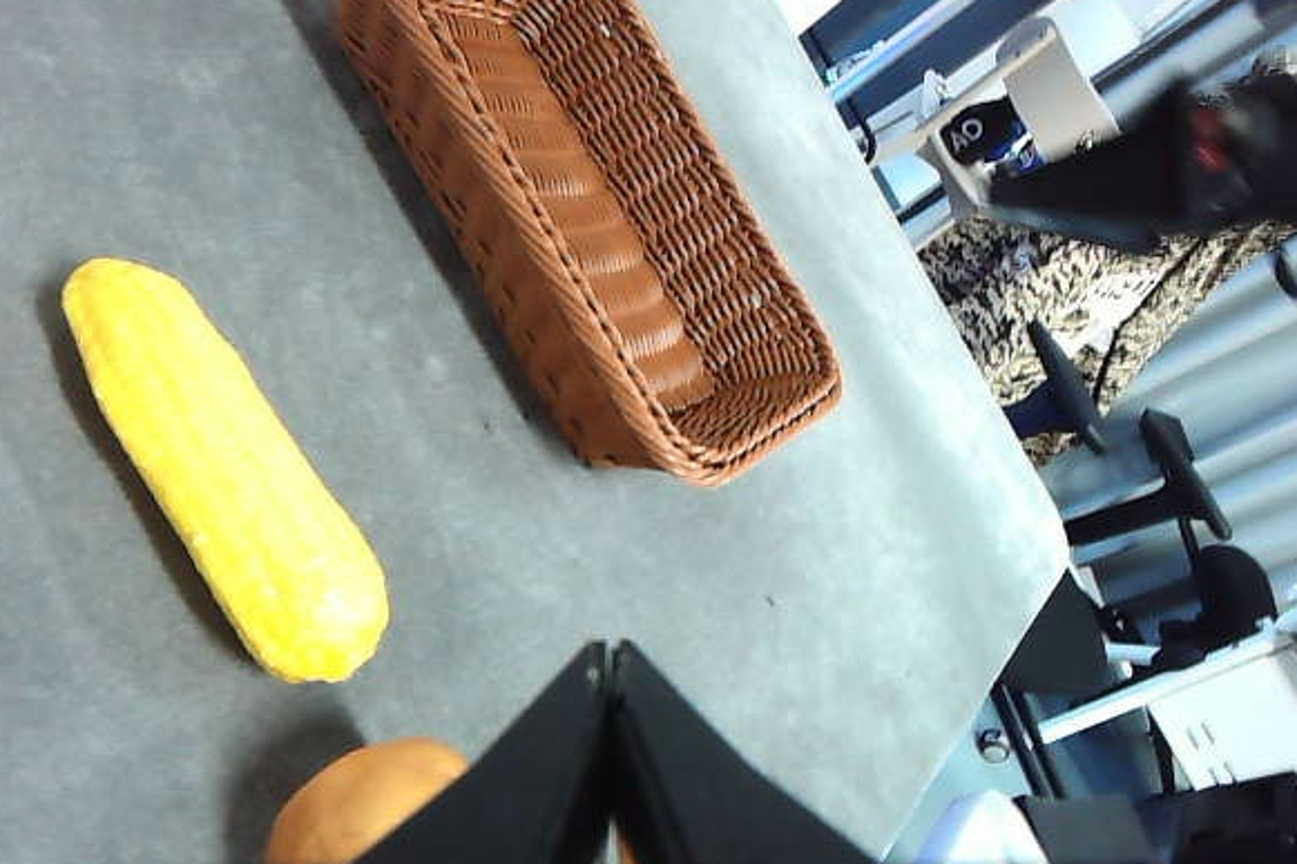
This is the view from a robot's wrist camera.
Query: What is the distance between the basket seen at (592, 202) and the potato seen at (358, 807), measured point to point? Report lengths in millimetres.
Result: around 363 mm
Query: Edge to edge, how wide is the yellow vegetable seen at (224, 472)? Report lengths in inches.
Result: around 1.5 in
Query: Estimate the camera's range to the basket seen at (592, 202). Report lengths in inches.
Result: around 20.7 in
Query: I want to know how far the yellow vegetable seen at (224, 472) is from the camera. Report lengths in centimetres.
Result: around 26.8 cm
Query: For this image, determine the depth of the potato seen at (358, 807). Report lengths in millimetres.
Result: around 241 mm
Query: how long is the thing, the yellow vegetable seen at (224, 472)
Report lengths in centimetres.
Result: around 13.5 cm
